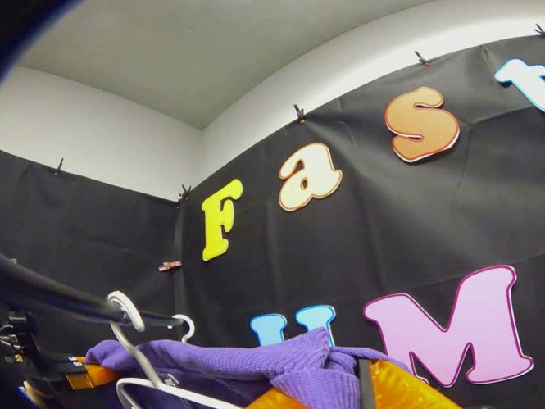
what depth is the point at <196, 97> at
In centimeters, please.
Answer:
In camera coordinates, the point at <196, 97> has a depth of 209.3 centimeters.
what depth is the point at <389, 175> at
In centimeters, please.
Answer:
In camera coordinates, the point at <389, 175> has a depth of 59.1 centimeters.
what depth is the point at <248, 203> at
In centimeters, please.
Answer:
In camera coordinates, the point at <248, 203> has a depth of 93.4 centimeters.
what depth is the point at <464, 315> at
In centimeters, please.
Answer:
In camera coordinates, the point at <464, 315> has a depth of 34.4 centimeters.
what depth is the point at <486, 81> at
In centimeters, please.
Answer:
In camera coordinates, the point at <486, 81> has a depth of 47.5 centimeters.
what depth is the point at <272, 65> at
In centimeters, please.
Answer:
In camera coordinates, the point at <272, 65> has a depth of 185.5 centimeters.
